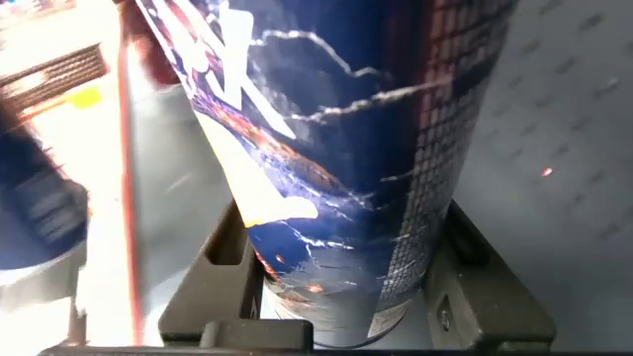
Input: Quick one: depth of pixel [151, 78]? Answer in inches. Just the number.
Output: 15
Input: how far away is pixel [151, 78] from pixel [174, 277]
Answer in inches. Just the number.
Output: 10
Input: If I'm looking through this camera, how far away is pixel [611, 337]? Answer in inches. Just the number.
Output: 7
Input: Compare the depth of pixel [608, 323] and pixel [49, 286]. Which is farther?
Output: pixel [49, 286]
